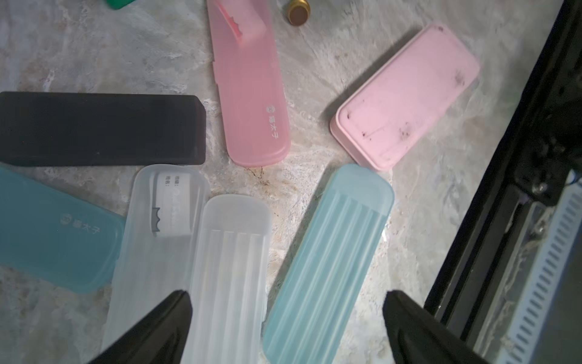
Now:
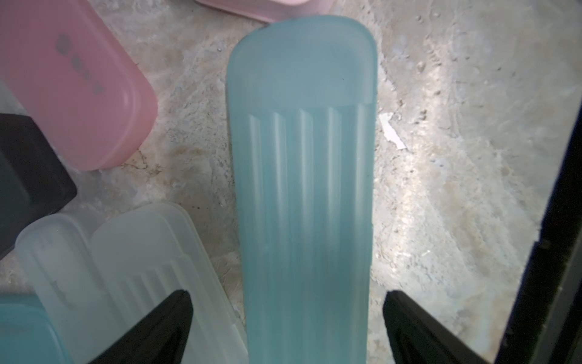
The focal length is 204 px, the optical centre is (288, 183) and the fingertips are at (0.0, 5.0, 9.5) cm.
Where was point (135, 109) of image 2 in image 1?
[280, 150]
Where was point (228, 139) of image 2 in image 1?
[315, 193]
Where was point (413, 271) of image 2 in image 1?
[371, 304]
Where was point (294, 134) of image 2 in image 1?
[353, 210]
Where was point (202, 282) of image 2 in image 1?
[262, 258]
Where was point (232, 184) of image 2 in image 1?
[305, 214]
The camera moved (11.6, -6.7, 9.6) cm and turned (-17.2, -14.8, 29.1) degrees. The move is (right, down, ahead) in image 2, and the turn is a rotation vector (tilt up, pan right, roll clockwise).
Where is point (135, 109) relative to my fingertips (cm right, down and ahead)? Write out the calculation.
In image 1: (280, 150)
Lens distortion: small
Corrected for the turn = (280, 150) rotated by (17.2, 14.8, -29.1) degrees = (300, 79)
Shift in x = 300 - 135 = 165 px
Pixels from centre = 300 - 288 = 12 px
Depth = (focal length * move right - pixels from centre * move ahead) / shift = (204 * 11.6 - 12 * 9.6) / 165 = (2366.4 - 115.2) / 165 = 2251.2 / 165 = 13.6 cm
Right of the camera: about -10.2 cm
Down from the camera: about -4.6 cm
Offset = (right, down, depth) - fingertips = (-10.2, -4.6, 13.6) - (0.0, 5.0, 9.5) = (-10.2, -9.6, 4.1) cm
Between the fingers? no
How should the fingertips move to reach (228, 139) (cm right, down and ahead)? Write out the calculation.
In image 1: (315, 193)
Lens distortion: small
Corrected for the turn = (315, 193) rotated by (17.2, 14.8, -29.1) degrees = (357, 101)
Shift in x = 357 - 228 = 129 px
Pixels from centre = 357 - 288 = 69 px
Depth = (focal length * move right - pixels from centre * move ahead) / shift = (204 * 11.6 - 69 * 9.6) / 129 = (2366.4 - 662.4) / 129 = 1704 / 129 = 13.2 cm
Right of the camera: about -3.9 cm
Down from the camera: about -2.7 cm
Offset = (right, down, depth) - fingertips = (-3.9, -2.7, 13.2) - (0.0, 5.0, 9.5) = (-3.9, -7.7, 3.7) cm
Between the fingers? no
